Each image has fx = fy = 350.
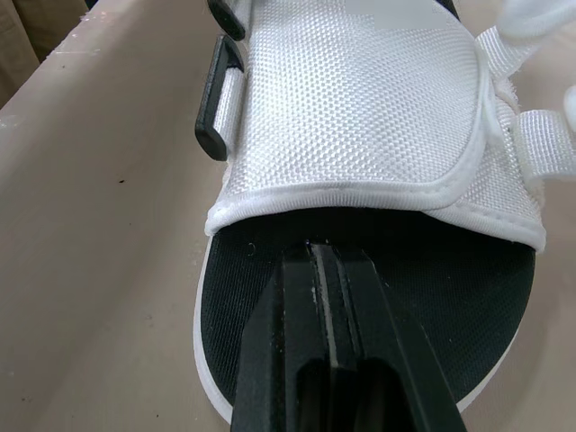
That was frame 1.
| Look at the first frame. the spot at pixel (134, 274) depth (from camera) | 11 cm. |
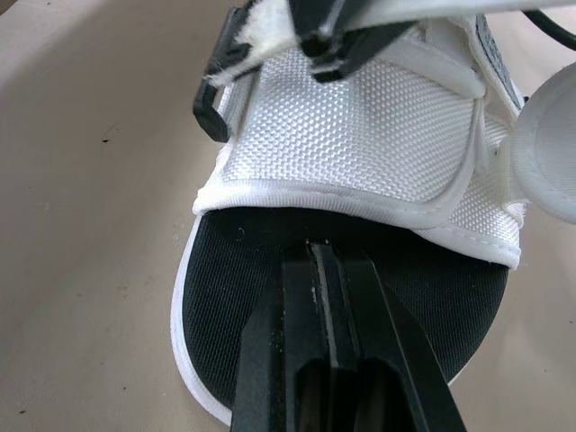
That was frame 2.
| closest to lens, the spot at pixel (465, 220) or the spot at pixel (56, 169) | The spot at pixel (465, 220). |
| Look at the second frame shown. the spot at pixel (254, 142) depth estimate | 9 cm. |
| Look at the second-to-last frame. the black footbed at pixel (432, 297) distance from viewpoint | 10 cm. |
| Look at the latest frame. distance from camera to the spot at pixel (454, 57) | 9 cm. |
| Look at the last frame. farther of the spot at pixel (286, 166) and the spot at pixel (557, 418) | The spot at pixel (557, 418). |
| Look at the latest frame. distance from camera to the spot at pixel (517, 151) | 9 cm. |
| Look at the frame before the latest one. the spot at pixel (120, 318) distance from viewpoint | 11 cm. |
